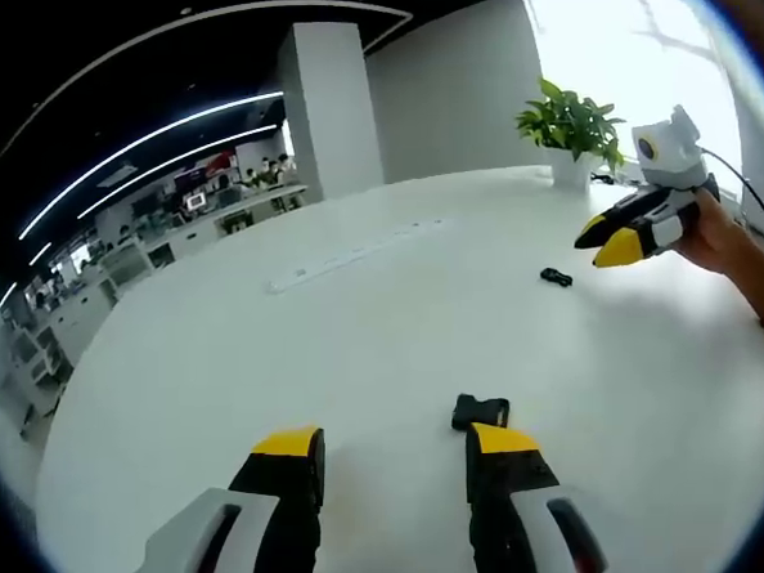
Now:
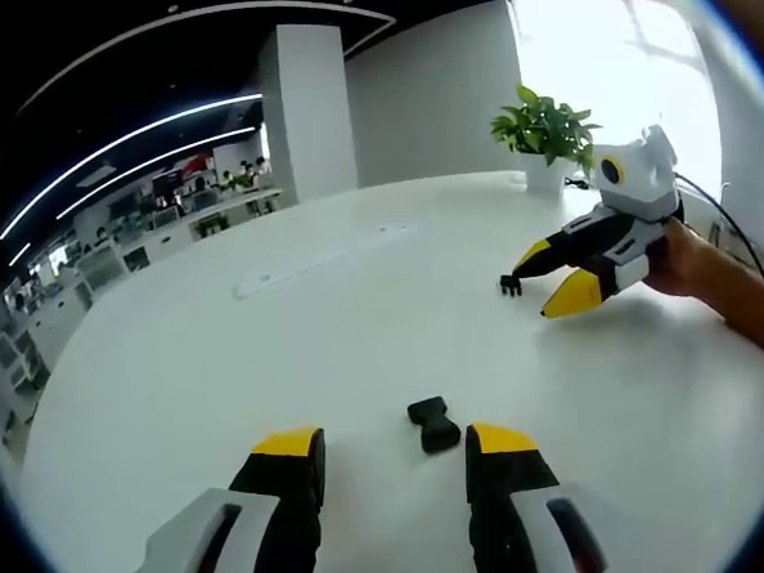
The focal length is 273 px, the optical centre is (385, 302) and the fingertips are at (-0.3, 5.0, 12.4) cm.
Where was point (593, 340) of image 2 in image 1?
[629, 334]
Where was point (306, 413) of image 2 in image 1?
[328, 412]
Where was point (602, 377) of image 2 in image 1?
[638, 371]
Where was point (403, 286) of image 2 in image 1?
[442, 280]
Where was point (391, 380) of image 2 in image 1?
[423, 378]
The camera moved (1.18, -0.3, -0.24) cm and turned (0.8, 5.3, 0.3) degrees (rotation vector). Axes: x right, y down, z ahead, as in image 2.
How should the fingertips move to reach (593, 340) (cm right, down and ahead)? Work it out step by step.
Same point in image 1: (629, 334)
Lens distortion: too large to triangulate
Estimated depth ≈ 16.3 cm
Right of the camera ≈ 15.9 cm
Down from the camera ≈ 2.9 cm
Offset = (right, down, depth) - fingertips = (15.9, 2.9, 16.3) - (-0.3, 5.0, 12.4) = (16.2, -2.1, 3.9) cm
Between the fingers? no
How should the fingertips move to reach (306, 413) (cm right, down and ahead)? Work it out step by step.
Same point in image 1: (328, 412)
Lens distortion: too large to triangulate
Estimated depth ≈ 14.6 cm
Right of the camera ≈ -4.6 cm
Down from the camera ≈ 6.5 cm
Offset = (right, down, depth) - fingertips = (-4.6, 6.5, 14.6) - (-0.3, 5.0, 12.4) = (-4.3, 1.5, 2.2) cm
Between the fingers? no
